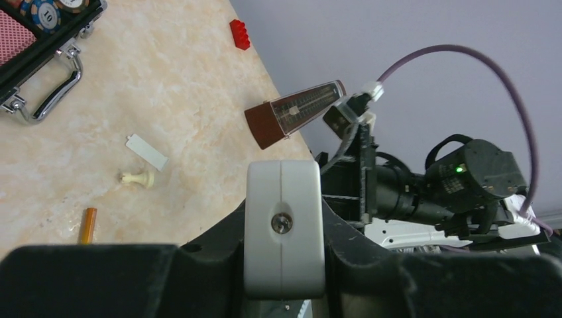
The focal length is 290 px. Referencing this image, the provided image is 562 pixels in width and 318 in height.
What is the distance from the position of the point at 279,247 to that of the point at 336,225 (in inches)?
1.00

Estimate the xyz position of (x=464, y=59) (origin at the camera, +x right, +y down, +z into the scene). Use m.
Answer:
(0.385, -0.215, 0.609)

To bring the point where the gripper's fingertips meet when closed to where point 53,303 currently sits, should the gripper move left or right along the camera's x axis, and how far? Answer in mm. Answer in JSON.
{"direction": "left", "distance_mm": 25}

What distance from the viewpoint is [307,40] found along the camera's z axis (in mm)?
731

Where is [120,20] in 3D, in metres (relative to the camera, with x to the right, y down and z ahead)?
(-0.257, -0.215, 0.440)

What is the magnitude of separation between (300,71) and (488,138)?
0.485 metres

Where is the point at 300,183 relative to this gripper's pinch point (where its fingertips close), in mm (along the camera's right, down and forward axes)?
(4, -12, -64)

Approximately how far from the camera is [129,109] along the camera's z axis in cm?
40.8

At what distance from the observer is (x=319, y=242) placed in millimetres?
79

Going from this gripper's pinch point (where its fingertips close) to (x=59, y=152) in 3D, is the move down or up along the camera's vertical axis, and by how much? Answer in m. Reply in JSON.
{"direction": "up", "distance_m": 0.027}

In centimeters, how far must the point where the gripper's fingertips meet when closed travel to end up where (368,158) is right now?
14.3

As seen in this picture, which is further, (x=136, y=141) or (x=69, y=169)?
(x=136, y=141)

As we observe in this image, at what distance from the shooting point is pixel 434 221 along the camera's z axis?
31.3 cm

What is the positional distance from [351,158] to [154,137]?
304 millimetres

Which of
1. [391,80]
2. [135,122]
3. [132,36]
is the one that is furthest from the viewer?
[391,80]

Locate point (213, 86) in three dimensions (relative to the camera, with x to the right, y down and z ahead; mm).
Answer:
(-143, -143, 563)

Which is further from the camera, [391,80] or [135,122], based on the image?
[391,80]

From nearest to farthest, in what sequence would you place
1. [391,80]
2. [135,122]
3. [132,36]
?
[135,122] < [132,36] < [391,80]

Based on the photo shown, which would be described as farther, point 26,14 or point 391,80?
point 391,80

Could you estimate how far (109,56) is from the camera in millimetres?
407

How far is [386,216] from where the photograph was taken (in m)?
0.300

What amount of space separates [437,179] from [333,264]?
0.810 feet

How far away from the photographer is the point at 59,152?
32.4cm

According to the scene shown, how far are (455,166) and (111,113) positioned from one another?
41.6 centimetres

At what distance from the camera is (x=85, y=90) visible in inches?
14.46

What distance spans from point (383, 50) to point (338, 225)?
0.670 meters

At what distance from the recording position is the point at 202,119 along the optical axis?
0.515 meters
